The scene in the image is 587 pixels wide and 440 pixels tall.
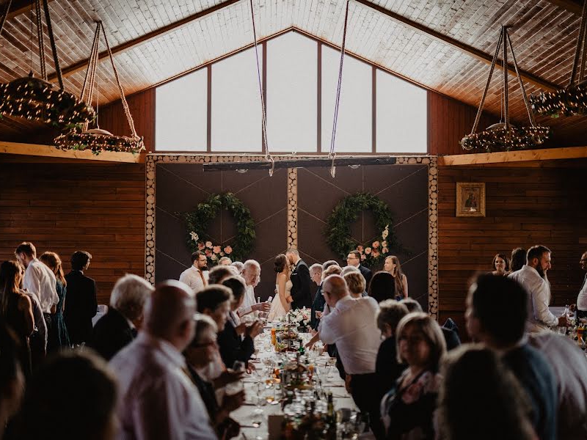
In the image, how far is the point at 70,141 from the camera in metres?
7.42

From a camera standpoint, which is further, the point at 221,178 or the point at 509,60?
the point at 221,178

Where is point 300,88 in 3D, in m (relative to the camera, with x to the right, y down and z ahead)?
(0.14, -2.59, 11.96)

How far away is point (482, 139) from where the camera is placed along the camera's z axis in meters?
7.62

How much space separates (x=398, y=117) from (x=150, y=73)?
188 inches

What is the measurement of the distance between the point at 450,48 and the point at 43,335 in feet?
23.8

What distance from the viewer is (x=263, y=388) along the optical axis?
4228 millimetres

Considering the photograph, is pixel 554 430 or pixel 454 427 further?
pixel 554 430

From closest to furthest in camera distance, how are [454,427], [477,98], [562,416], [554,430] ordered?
[454,427], [554,430], [562,416], [477,98]

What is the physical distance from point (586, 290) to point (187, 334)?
7.68m

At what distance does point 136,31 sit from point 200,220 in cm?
383

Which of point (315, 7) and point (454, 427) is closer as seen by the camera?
point (454, 427)

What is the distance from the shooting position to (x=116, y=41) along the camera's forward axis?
9.21 m

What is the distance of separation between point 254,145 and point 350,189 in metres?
2.06

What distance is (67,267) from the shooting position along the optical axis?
38.0 ft

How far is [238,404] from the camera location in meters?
2.80

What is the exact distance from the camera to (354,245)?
1171cm

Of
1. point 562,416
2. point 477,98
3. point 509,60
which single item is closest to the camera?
point 562,416

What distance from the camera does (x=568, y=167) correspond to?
11678 millimetres

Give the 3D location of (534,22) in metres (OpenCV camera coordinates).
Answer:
(3.10, -2.55, 7.82)

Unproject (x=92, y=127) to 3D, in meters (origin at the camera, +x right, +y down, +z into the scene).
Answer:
(-3.57, -1.64, 10.83)

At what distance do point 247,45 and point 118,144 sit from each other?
197 inches

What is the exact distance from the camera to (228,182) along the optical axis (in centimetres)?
1185
